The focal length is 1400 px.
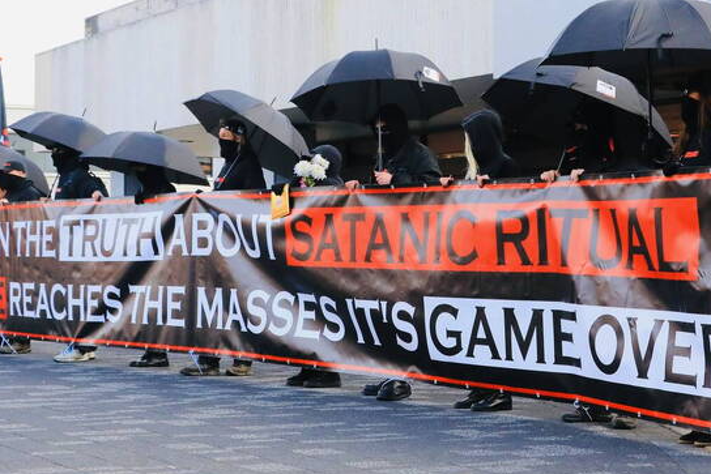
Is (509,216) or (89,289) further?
(89,289)

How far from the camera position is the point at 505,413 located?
948 centimetres

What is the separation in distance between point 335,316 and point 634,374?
3201 mm

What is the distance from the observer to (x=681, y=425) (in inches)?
293

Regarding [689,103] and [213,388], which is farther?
[213,388]

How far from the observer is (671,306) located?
7627mm

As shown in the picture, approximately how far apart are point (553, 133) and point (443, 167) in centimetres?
1342

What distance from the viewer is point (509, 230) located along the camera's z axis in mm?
8994

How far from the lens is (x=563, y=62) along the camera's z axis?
9479 mm

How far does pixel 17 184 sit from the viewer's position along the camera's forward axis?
1551 cm

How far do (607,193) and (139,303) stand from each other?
19.4 ft

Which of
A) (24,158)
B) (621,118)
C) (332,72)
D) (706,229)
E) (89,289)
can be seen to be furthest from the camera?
(24,158)

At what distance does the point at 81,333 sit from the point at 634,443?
23.7 feet

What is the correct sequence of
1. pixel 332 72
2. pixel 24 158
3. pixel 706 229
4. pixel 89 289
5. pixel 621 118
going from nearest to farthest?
pixel 706 229 → pixel 621 118 → pixel 332 72 → pixel 89 289 → pixel 24 158

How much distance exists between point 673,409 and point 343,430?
6.80 ft

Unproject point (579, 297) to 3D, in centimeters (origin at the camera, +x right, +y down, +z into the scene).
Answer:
(135, 36, 838)

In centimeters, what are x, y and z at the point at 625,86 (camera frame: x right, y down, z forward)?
(174, -97, 893)

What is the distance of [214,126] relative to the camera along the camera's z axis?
1252 cm

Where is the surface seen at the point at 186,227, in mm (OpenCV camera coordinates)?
(-1466, -81, 12299)

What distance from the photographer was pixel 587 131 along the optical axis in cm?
892

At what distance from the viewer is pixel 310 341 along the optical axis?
10.9m

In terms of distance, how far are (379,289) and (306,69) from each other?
41.6 feet
